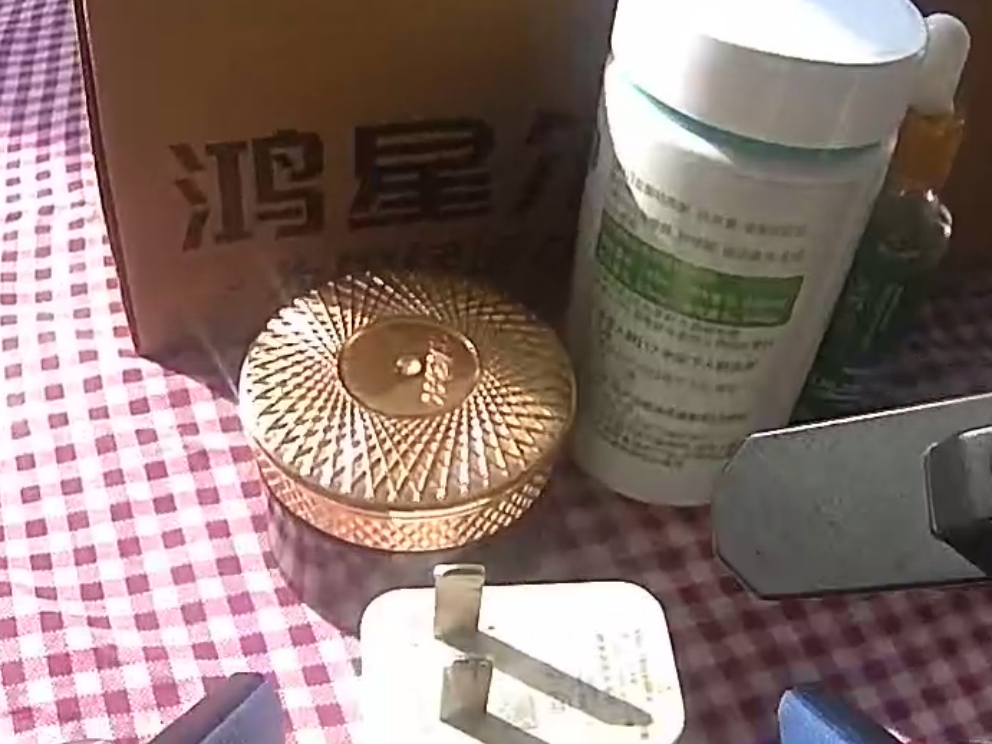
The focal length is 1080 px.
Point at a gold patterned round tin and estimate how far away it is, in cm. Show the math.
Location: (406, 404)
Edges: (241, 412), (573, 412)
Apparent span = 573 − 241 = 332 px
Physical span ≈ 5.3 cm
Distance from the camera = focal length × physical span ÷ apparent span = 1080 × 5.3 ÷ 332 = 17.2 cm
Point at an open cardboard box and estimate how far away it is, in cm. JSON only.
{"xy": [385, 73], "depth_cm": 19.0}
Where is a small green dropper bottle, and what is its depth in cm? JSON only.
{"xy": [902, 260], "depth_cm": 20.1}
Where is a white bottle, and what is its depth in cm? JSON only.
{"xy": [730, 217], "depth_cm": 16.0}
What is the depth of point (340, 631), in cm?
18.8
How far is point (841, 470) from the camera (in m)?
0.114
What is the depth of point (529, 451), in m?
0.168
